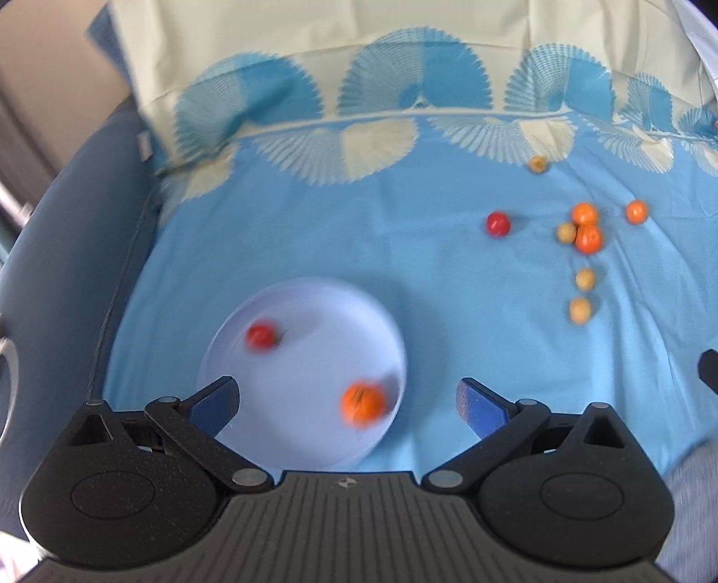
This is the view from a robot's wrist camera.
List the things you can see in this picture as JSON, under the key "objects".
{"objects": ["black two-fingered gripper", "white plate", "blue and cream cloth with fan patterns", "small round red items", "small round orange items", "small round tan items"]}
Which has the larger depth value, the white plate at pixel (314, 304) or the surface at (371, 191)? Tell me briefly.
I think the surface at (371, 191).
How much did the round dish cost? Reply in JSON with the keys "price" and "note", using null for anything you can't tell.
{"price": null, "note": "The photo doesn't show what the dish cost."}
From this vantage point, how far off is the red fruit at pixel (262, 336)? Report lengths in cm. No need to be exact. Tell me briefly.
That's 32 cm.
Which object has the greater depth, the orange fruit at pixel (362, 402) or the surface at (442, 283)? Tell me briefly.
The surface at (442, 283).
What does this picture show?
A black two-fingered gripper is over a blue and cream patterned cloth, with a white plate holding a red and an orange round item, and more small red, orange and tan round items scattered on the cloth.
